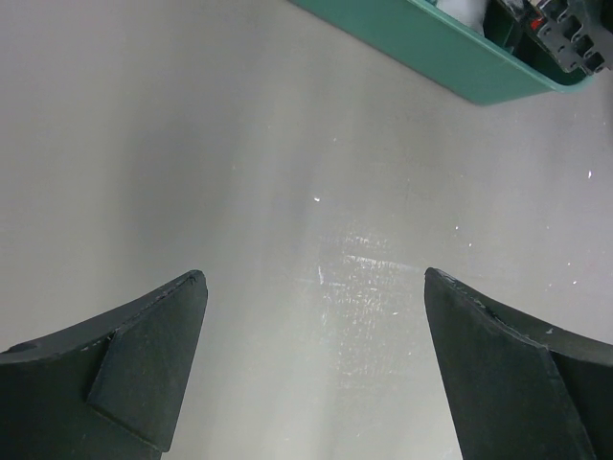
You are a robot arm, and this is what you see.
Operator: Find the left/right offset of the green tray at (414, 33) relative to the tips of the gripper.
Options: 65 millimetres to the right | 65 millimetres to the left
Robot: 65 millimetres to the right
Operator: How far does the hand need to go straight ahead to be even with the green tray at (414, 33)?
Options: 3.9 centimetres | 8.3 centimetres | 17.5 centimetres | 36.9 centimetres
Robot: 17.5 centimetres
